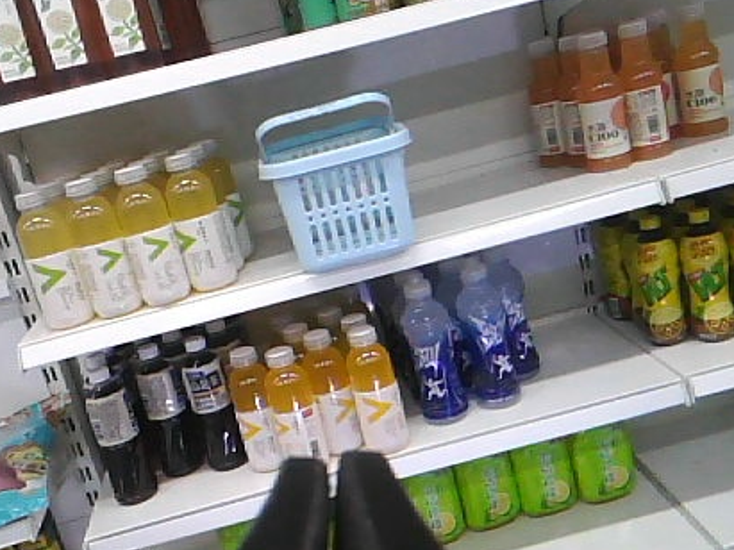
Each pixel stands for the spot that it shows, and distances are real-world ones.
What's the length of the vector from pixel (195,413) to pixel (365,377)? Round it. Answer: ~1 ft
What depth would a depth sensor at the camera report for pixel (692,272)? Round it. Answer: That's 4 ft.
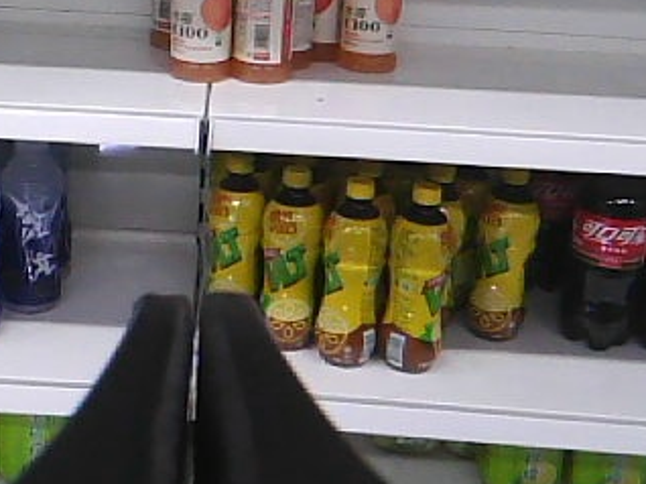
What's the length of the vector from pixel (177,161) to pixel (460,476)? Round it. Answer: ~2 ft
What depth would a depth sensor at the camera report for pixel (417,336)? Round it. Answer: That's 4 ft.
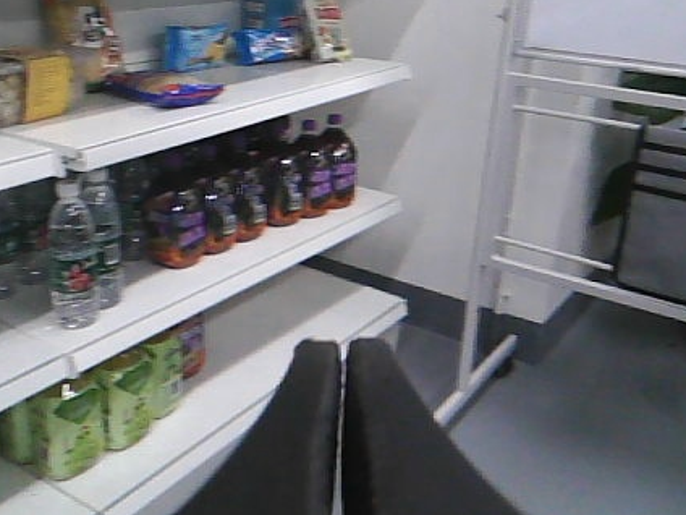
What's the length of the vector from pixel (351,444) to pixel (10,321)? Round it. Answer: ~4 ft
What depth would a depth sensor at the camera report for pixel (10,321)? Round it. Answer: That's 4 ft.
